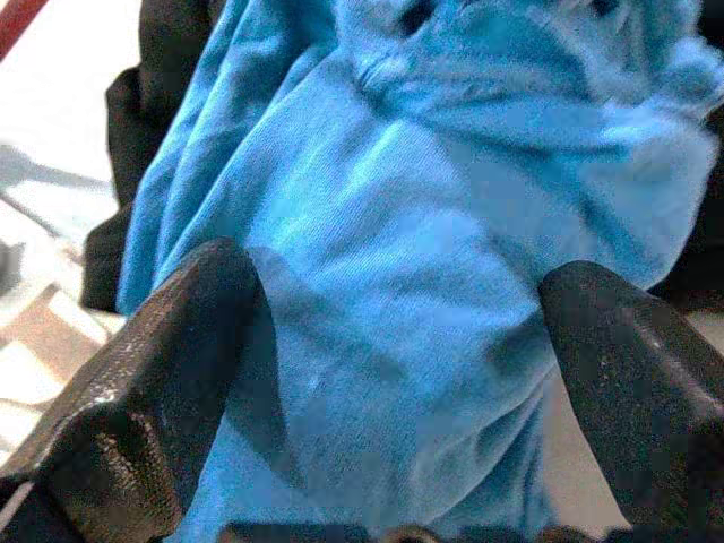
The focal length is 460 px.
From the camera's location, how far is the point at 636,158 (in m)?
0.100

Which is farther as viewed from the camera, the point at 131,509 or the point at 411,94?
the point at 411,94

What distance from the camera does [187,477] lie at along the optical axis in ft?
0.230

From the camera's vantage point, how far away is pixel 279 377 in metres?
0.092

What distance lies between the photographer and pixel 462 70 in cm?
9.7

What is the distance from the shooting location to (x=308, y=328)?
0.305 ft

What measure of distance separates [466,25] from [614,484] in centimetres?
9.0

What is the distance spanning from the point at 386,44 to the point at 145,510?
3.86 inches

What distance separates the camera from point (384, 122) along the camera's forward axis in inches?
4.05

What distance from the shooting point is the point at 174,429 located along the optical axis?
0.216ft

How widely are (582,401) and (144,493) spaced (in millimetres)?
75

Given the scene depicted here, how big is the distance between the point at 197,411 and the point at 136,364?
15 mm

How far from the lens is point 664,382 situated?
2.51 inches

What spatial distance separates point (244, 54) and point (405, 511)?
0.112m

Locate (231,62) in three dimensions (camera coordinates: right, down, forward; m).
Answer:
(-0.033, -0.051, 0.114)

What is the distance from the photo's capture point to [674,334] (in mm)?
69

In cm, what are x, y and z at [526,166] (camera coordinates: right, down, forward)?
(3.6, -2.3, 10.3)

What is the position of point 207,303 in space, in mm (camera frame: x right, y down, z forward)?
(-27, 6, 81)

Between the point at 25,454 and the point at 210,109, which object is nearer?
the point at 25,454

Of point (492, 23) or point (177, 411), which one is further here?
point (492, 23)

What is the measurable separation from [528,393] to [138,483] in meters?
0.078
